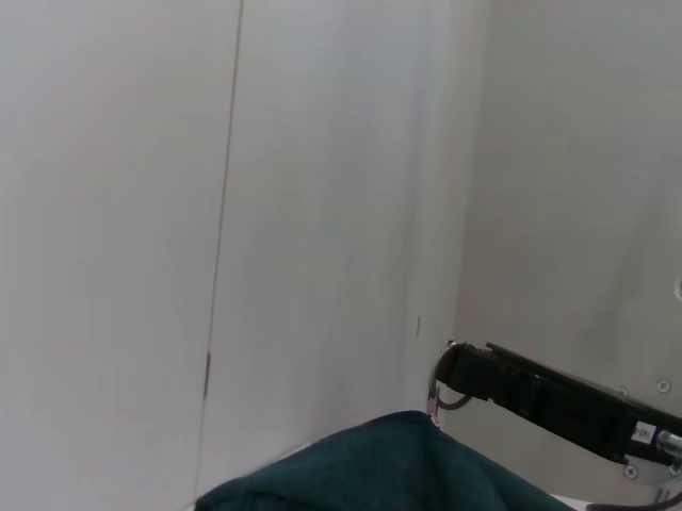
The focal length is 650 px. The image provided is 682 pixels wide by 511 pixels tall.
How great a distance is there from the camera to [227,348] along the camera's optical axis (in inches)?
24.63

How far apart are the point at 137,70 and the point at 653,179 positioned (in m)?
1.223

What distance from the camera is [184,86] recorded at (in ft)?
1.716

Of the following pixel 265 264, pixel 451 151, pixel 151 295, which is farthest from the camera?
pixel 451 151

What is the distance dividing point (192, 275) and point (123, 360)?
98mm

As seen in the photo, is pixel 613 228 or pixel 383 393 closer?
pixel 383 393

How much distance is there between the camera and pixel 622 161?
1.405 m

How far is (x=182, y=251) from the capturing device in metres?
0.544

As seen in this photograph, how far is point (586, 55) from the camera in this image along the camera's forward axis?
4.706 ft

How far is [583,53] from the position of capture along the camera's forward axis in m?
1.437

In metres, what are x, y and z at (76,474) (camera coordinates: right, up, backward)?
(-0.183, -0.154, -0.465)

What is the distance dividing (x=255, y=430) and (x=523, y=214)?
0.974m

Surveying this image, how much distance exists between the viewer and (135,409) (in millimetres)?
514

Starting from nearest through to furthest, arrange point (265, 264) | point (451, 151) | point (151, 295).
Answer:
point (151, 295) → point (265, 264) → point (451, 151)

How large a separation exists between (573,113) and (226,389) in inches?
44.09

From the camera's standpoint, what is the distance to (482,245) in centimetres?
150.7

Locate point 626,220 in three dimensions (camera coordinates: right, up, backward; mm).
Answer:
(624, 81, -1401)

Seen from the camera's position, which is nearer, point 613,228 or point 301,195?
point 301,195

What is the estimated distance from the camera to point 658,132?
1381mm

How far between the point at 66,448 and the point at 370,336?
0.585m

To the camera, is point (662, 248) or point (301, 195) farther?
point (662, 248)

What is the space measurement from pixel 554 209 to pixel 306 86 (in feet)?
2.991

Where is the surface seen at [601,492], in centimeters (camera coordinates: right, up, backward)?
(57.6, -50.5, -141.2)
